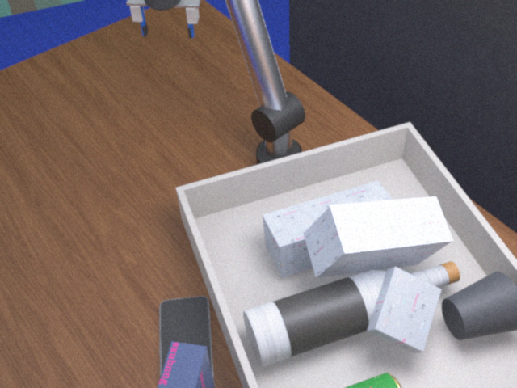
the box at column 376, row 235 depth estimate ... 84.0 cm
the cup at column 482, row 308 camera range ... 85.0 cm
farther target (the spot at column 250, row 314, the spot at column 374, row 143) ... The spot at column 374, row 143
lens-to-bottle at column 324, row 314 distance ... 85.3 cm
